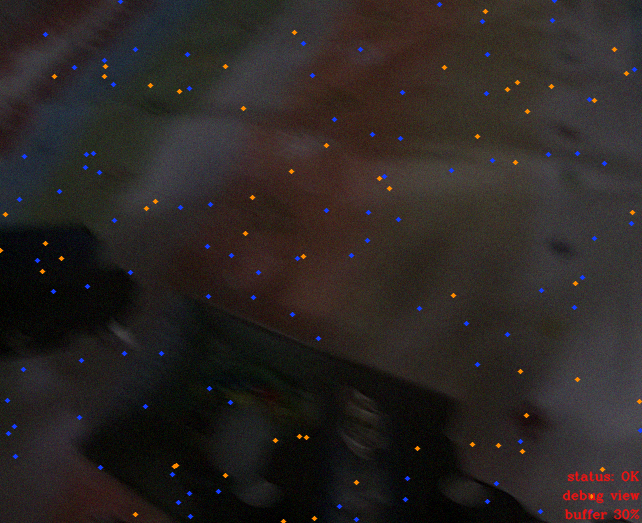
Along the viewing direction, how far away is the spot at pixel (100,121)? Approximately 41.1 centimetres.
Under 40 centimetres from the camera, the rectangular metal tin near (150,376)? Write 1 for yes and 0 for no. 1
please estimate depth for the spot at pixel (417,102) Roughly 36.3 centimetres.
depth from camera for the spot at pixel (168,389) Maybe 22.9 centimetres.
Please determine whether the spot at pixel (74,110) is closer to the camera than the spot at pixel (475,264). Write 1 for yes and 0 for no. 0
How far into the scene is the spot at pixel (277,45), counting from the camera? 43.8 centimetres from the camera.
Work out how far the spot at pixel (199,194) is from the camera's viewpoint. I'd estimate 33.7 centimetres.
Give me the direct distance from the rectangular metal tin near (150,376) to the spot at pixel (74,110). Around 35.2 centimetres, point to point.
